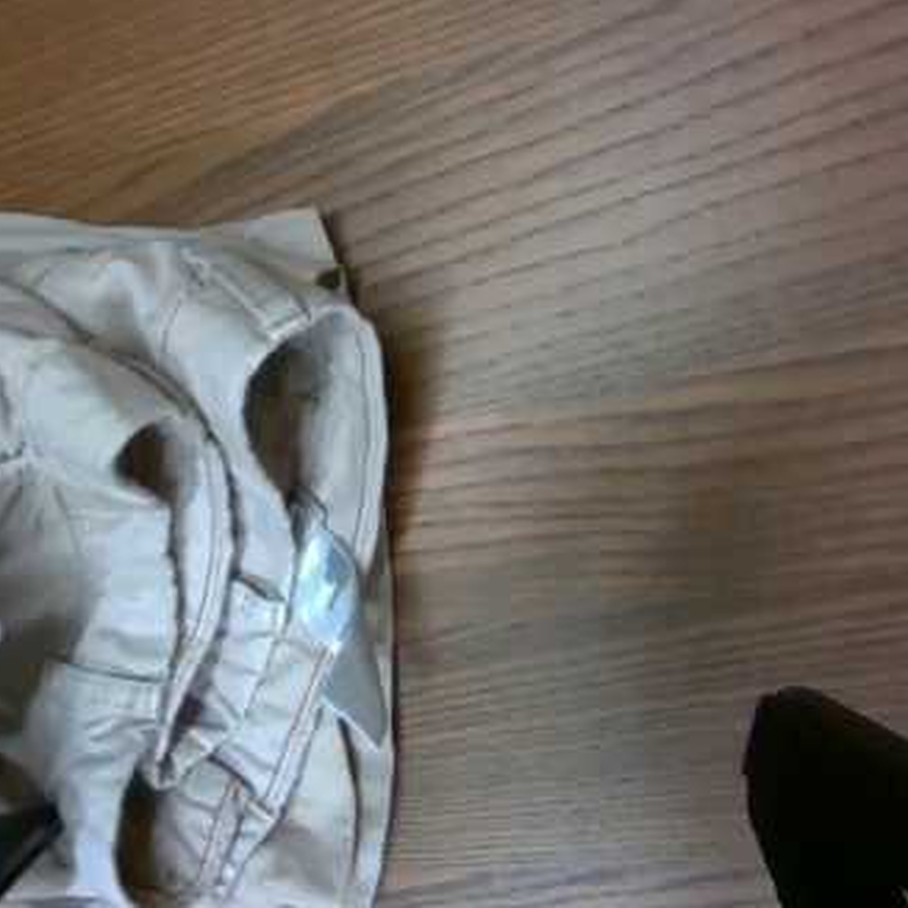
So is the cloth at pixel (45,398) left of the fingers, or right of them?
Answer: left
how much further does the gripper need to advance to be level with the cloth at pixel (45,398)
(Unit: inches)
Answer: 7.2in
